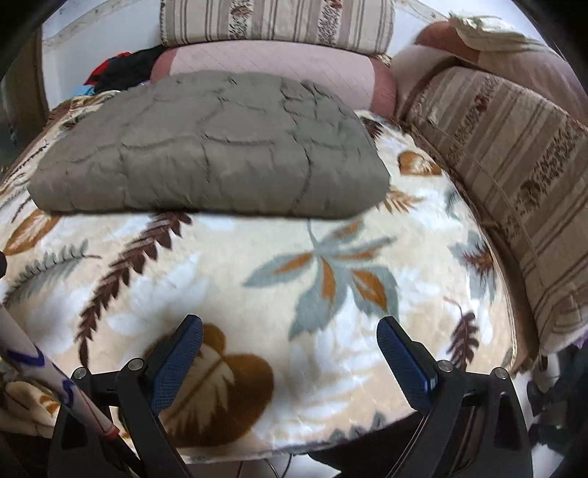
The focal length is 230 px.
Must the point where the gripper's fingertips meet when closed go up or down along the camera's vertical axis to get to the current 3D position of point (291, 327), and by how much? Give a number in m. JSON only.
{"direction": "down", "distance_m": 0.026}

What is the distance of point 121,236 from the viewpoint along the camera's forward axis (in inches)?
8.13

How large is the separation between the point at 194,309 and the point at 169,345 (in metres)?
0.10

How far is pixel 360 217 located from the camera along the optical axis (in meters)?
0.28

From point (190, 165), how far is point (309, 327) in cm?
18.4

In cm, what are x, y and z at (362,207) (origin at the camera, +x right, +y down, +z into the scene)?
(8.1, -5.2, 24.2)

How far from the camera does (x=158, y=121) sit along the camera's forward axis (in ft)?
0.60

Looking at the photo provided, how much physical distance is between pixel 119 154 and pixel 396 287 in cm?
32.4

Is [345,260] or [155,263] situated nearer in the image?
[155,263]

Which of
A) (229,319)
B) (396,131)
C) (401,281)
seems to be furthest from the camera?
(396,131)

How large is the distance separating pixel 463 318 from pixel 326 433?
7.58 inches

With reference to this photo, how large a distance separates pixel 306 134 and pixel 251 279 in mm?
165

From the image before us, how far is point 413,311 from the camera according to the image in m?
0.20

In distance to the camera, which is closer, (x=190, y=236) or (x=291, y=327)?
(x=291, y=327)

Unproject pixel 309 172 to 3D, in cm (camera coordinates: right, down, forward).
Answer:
(1.8, -7.8, 20.9)

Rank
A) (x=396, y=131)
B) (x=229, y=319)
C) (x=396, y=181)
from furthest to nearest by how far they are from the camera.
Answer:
(x=396, y=131) → (x=396, y=181) → (x=229, y=319)

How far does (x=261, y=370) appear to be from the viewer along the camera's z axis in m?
0.16

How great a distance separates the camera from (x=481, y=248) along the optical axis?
277 mm

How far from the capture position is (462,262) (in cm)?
24.8

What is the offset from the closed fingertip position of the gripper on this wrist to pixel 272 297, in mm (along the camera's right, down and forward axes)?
(-17, 2, 69)

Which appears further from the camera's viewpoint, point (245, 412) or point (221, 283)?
point (221, 283)

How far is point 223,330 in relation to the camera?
0.567 feet

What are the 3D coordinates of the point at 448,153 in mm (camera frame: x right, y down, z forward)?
(405, -258, 432)

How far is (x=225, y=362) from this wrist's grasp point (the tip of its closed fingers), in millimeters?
78

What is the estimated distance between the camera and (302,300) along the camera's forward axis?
20.0 centimetres

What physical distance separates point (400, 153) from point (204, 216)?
1.399 ft

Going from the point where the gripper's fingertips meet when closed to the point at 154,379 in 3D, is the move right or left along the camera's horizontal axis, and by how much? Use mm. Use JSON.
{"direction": "left", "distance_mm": 50}
